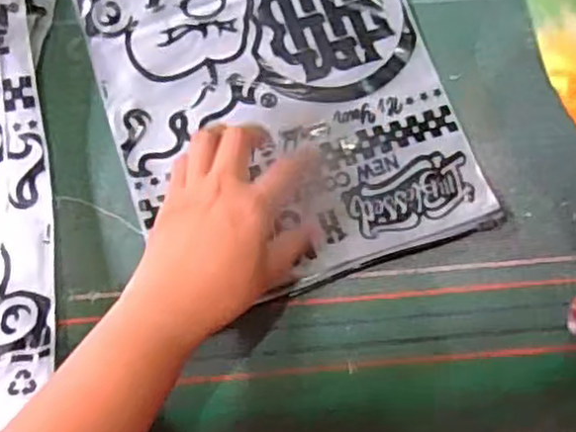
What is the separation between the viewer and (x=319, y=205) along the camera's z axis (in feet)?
1.638

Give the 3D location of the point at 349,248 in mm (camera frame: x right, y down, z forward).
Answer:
(44, 23, 491)

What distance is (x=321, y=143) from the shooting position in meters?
0.512

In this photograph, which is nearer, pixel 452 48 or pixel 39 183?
pixel 39 183

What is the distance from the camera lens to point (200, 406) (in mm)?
456

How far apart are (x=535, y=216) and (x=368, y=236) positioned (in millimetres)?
123

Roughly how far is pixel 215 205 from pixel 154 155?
0.377 feet

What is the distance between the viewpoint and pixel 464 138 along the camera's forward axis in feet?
1.710

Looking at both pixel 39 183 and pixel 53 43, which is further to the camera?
pixel 53 43

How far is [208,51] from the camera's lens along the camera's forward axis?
534 mm

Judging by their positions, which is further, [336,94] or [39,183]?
[336,94]

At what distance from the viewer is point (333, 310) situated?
18.85 inches

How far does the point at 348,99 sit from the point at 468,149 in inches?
3.83

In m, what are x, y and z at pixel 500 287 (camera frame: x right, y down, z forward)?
(0.148, 0.049, 0.481)

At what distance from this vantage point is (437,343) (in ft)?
1.570

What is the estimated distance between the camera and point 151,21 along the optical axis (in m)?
0.539

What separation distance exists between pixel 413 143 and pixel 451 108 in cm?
4.5

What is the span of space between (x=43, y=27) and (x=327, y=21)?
0.722ft

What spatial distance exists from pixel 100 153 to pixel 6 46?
0.097 meters

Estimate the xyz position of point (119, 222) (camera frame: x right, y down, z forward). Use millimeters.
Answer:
(-120, 5, 492)

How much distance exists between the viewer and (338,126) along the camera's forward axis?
517mm
